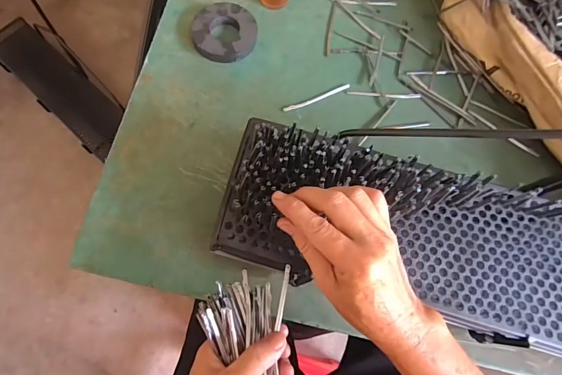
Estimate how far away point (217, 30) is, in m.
0.514
